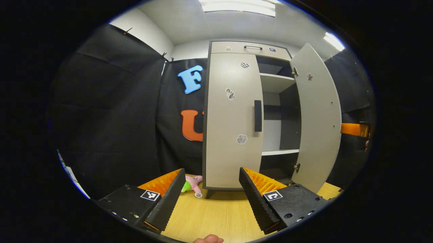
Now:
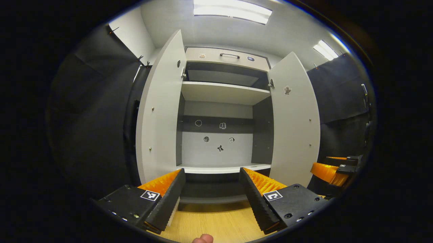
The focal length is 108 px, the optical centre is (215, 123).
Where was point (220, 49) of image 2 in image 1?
[243, 42]
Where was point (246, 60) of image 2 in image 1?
[268, 51]
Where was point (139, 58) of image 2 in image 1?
[163, 55]
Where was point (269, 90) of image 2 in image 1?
[293, 77]
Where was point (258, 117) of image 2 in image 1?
[285, 104]
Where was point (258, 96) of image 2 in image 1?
[283, 83]
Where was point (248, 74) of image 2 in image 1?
[273, 63]
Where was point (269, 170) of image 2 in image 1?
[297, 154]
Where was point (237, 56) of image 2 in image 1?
[260, 48]
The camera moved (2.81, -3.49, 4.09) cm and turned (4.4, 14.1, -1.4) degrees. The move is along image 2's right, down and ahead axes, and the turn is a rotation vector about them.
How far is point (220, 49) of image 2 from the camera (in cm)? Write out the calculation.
Match in image 1: (243, 42)
Lens distortion: too large to triangulate
Depth by eye ~ 45.7 cm
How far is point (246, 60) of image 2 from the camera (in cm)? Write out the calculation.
Match in image 1: (268, 51)
Lens distortion: too large to triangulate
Depth by eye ~ 46.5 cm
